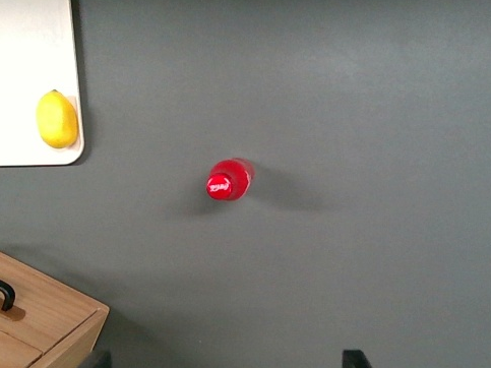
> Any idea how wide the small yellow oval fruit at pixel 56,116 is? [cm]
roughly 5.3 centimetres
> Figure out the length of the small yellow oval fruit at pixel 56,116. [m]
roughly 0.080 metres
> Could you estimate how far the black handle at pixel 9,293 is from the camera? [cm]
roughly 52.1 centimetres
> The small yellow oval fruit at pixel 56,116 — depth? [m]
roughly 0.558 metres
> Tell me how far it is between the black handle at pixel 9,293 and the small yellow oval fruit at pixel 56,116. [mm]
roughly 254 millimetres
